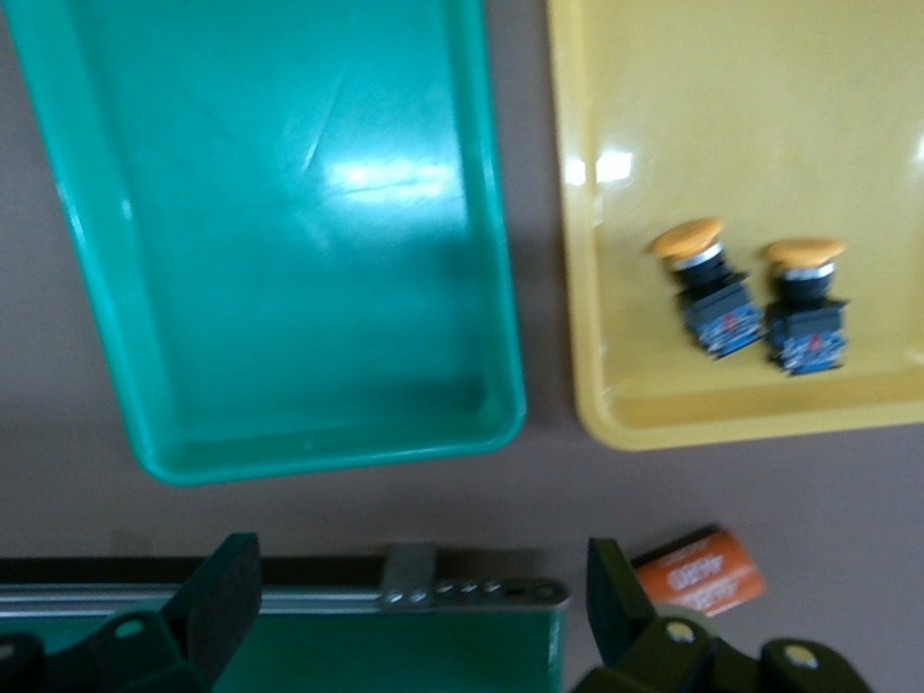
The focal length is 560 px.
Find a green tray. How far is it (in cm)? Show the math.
Location: (275, 166)
Edges: (76, 245), (498, 199)
Size in the image = √((498 − 76)² + (245 − 199)²) = 424 px
Actual size ≈ 24.7 cm
Distance from the camera = focal length × actual size ÷ size in the image = 560 × 24.7 ÷ 424 = 32.6 cm
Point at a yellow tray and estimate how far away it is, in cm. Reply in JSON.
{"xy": [765, 116], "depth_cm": 32.4}
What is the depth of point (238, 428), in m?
0.375
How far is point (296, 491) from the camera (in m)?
0.387
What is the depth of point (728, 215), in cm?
33.9
